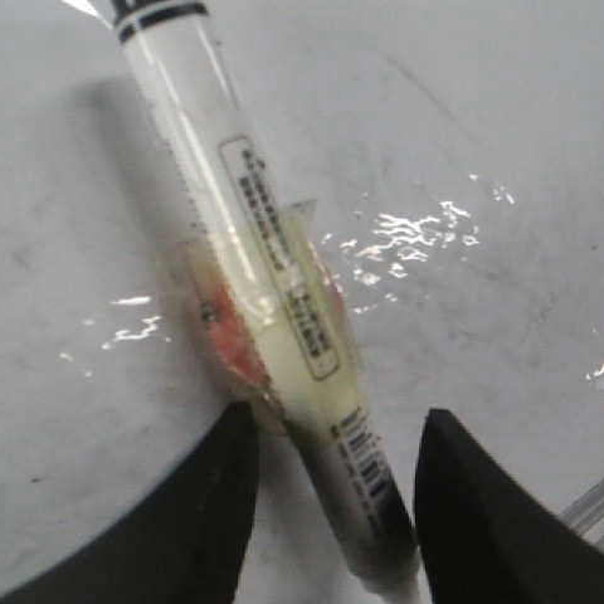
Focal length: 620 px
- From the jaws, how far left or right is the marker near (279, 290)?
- 0.9 cm left.
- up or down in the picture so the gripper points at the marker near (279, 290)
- Up.
